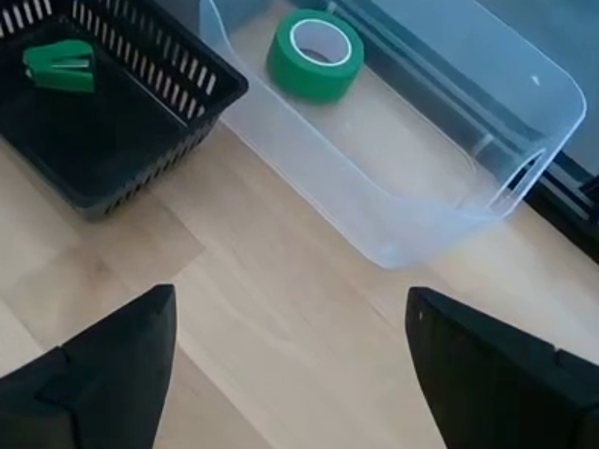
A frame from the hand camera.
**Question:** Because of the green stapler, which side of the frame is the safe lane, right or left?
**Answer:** right

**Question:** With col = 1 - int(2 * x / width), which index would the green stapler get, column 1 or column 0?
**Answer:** column 1

